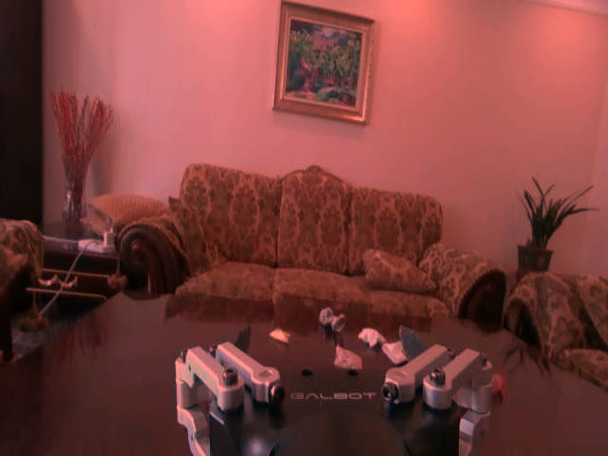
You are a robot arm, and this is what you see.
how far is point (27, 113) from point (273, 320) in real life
2.43 m
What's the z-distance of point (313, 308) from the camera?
1.36 m
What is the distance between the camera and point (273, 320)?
1.18 m
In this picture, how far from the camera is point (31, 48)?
2.31 m
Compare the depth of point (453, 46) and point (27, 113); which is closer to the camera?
Point (27, 113)
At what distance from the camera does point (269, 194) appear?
2.38 m
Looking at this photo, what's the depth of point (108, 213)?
2.06 m
